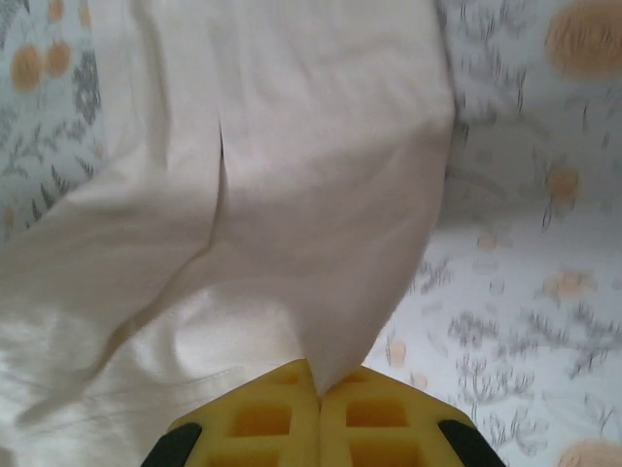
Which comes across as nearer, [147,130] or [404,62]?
[404,62]

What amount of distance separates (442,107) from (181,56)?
0.18 m

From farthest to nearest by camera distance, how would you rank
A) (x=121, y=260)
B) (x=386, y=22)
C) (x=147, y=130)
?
(x=147, y=130) > (x=121, y=260) > (x=386, y=22)

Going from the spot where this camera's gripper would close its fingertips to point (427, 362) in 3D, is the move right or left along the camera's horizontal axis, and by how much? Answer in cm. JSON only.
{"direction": "right", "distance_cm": 5.8}

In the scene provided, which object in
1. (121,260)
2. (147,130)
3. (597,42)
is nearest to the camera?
(597,42)

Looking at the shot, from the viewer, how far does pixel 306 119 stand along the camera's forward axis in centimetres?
21.8

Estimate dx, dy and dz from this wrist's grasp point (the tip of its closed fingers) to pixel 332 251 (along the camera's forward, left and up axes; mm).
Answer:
(109, -9, 26)

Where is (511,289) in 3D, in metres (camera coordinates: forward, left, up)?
(0.183, -0.096, -0.027)

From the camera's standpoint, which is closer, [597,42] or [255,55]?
[597,42]

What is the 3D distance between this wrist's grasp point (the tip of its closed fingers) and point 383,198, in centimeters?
11.4

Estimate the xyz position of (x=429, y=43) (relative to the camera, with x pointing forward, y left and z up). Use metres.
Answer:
(0.193, -0.059, 0.097)

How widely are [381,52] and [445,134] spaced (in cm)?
5.8

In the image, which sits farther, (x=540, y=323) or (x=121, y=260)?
(x=121, y=260)

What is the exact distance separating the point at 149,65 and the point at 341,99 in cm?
14.6

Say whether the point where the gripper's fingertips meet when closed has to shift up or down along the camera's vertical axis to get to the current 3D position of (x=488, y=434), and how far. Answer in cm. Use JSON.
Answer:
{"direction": "down", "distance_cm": 6.5}

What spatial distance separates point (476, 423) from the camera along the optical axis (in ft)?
0.62

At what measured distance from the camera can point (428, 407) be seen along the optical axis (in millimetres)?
67

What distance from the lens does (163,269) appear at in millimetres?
233

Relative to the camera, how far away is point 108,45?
27.9 centimetres

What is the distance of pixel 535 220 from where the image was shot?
0.585ft

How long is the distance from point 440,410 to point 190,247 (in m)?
0.20

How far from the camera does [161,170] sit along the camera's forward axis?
253mm

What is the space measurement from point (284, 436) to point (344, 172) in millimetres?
163

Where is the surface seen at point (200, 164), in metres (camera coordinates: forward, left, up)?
(0.245, 0.073, 0.044)

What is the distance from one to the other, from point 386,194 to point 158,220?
0.489ft

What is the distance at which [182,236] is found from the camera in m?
0.24

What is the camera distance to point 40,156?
0.32 metres
